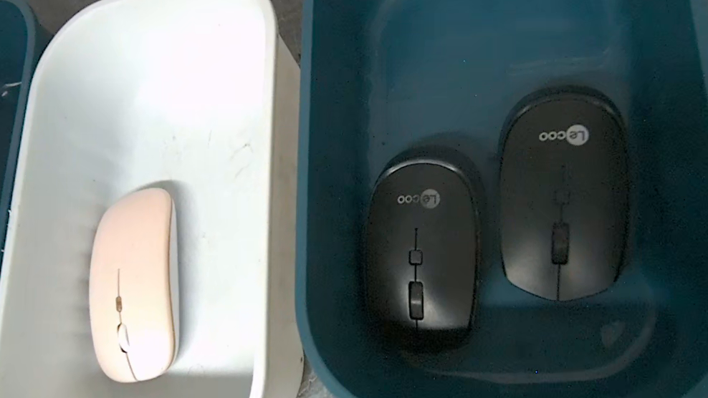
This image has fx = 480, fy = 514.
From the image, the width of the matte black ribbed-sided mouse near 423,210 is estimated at 5.4 cm.
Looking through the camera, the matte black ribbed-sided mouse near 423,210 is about 22.8 cm away.
